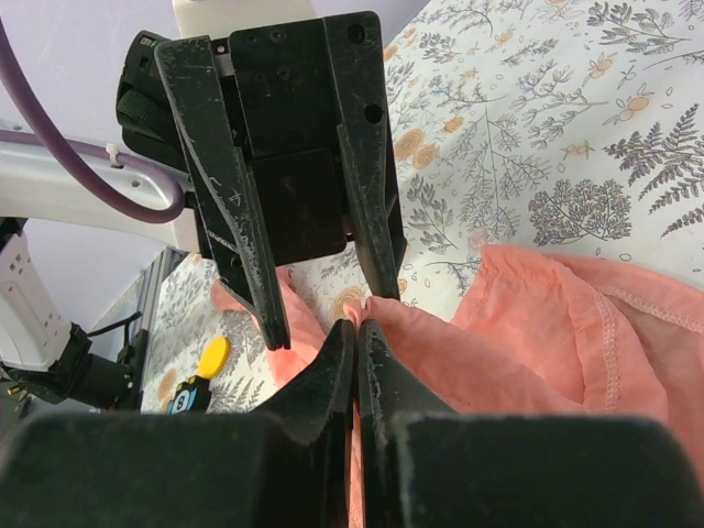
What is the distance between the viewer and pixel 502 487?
30mm

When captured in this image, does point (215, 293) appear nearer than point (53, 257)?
Yes

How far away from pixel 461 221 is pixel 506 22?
24.3cm

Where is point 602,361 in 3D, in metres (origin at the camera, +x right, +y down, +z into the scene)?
(0.121, 0.047, 0.226)

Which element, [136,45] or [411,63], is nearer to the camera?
[136,45]

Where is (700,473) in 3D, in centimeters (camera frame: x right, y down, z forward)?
(14.0, 8.4, 18.6)

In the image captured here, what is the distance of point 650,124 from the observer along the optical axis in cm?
29.3

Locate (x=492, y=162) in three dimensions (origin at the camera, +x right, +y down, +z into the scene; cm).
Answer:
(11.2, -8.1, 37.8)

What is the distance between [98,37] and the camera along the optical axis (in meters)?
0.676

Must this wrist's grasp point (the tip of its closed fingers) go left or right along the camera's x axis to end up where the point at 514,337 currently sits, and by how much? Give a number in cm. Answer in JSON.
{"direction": "right", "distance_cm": 9.3}

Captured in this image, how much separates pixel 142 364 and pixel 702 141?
2.209 ft

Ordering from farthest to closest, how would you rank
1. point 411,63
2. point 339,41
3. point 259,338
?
point 411,63, point 259,338, point 339,41

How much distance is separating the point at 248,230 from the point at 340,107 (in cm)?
6.0

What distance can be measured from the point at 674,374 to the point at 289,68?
0.213 m

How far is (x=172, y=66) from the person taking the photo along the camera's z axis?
6.80 inches

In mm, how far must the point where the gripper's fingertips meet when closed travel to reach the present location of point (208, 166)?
79

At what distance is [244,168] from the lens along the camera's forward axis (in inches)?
6.83

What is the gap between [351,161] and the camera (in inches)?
6.74

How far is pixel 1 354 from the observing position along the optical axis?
523 millimetres

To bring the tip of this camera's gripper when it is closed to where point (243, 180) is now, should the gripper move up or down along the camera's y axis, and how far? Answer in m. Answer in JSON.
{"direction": "up", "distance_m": 0.049}

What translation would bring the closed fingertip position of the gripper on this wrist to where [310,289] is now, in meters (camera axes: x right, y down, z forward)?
(-0.042, 0.005, 0.318)

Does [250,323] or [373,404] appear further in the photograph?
[250,323]

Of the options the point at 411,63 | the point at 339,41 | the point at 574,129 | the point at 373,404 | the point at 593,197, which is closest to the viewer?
the point at 373,404

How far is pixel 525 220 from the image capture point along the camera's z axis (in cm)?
32.4

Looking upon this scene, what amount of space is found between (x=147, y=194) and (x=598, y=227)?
28.5 centimetres

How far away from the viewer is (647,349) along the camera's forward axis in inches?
8.84

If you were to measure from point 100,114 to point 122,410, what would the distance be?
0.446m
